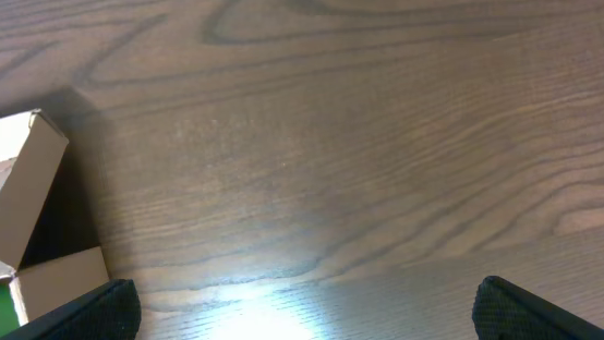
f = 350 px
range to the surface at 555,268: 32.5 cm
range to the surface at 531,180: 32.5 cm
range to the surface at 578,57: 32.2 cm
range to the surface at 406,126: 33.2 cm
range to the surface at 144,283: 34.6 cm
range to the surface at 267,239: 33.9 cm
